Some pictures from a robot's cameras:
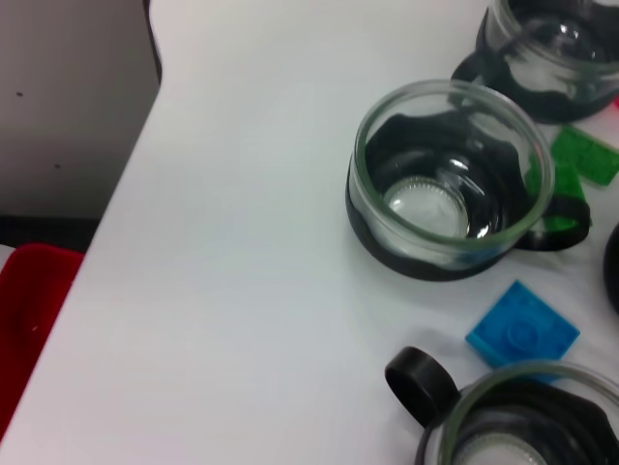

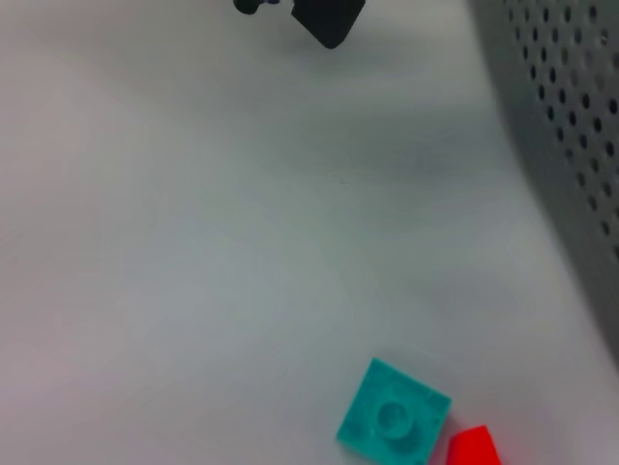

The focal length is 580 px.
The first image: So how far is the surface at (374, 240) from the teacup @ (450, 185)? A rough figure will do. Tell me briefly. Around 0.06 metres, point to point.
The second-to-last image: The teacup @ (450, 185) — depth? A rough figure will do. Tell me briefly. It's roughly 0.27 metres from the lens.
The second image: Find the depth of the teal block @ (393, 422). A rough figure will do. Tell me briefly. Close to 0.21 metres.
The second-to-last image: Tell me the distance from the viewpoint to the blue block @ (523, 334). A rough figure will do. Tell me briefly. Depth: 0.24 metres.
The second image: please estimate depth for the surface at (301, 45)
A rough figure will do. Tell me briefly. The camera is 0.29 metres from the surface at (301, 45).
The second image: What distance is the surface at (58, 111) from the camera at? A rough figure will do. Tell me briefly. Somewhere near 0.27 metres.
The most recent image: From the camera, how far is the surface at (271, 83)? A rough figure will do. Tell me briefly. The surface at (271, 83) sits about 0.28 metres away.
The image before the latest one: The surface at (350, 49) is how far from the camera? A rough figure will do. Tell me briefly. Around 0.30 metres.
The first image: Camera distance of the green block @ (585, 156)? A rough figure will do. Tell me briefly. 0.28 metres.
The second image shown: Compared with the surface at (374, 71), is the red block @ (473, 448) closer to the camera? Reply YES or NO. YES
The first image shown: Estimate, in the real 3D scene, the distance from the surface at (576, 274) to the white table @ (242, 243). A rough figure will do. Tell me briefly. It comes to 0.15 metres.
